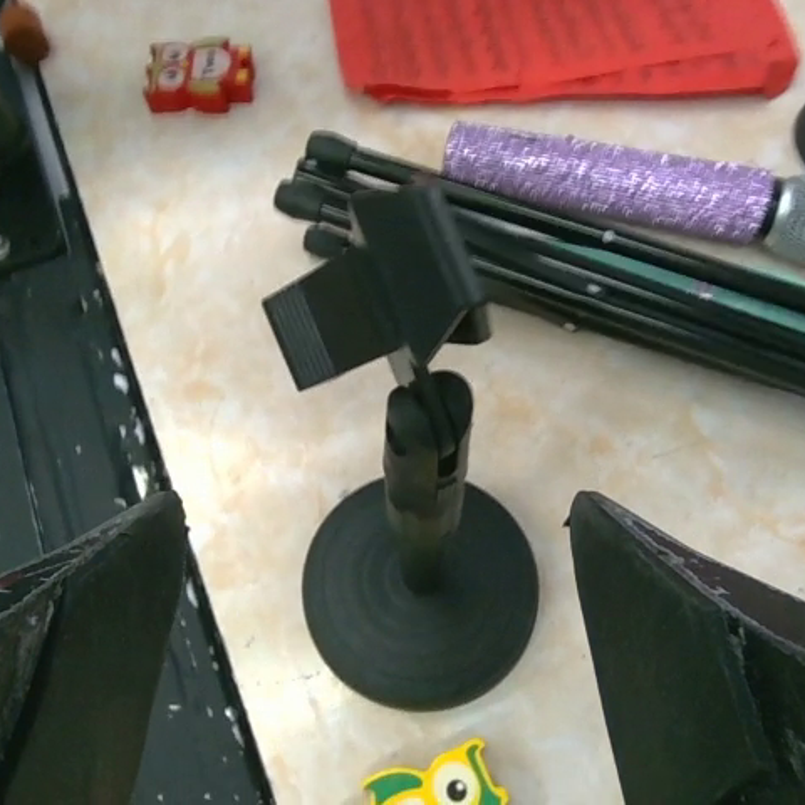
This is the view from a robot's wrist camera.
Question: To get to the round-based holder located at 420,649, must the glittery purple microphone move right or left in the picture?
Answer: left

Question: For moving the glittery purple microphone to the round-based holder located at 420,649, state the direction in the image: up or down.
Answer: down

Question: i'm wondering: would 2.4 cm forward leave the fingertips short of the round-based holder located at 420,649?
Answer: yes

